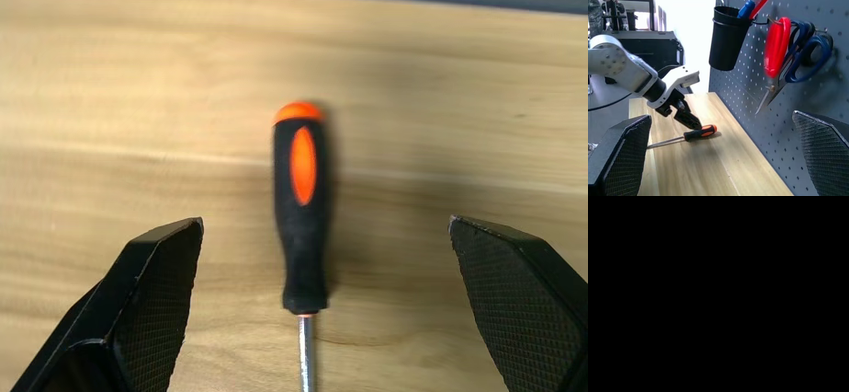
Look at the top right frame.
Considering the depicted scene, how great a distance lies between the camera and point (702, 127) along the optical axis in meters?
0.507

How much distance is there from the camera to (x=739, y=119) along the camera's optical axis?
60.3 cm

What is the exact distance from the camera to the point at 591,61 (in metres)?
0.304

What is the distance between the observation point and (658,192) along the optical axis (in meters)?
0.359

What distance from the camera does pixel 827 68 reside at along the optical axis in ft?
1.005

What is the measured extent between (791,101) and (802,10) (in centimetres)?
15.2

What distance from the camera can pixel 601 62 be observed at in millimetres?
310

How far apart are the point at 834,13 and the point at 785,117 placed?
0.196m

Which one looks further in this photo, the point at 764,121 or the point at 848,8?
the point at 764,121

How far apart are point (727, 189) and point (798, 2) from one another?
340 mm

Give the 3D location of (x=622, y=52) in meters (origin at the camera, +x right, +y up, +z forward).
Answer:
(-0.151, 0.072, 0.322)

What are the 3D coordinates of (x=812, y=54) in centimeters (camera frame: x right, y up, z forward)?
(12.8, 6.0, 29.7)

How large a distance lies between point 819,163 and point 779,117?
356 millimetres

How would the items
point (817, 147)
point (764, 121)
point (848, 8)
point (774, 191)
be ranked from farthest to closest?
point (764, 121), point (774, 191), point (848, 8), point (817, 147)

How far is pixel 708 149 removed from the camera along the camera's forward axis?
0.477 metres

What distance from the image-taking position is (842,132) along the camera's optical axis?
0.076m

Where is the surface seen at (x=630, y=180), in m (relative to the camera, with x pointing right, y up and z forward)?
(-0.032, -0.030, 0.072)

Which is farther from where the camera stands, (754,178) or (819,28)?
(754,178)

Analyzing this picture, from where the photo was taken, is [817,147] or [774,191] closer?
[817,147]

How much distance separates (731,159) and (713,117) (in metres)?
0.166

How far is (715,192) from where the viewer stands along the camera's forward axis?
373 mm

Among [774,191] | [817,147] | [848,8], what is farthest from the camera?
[774,191]
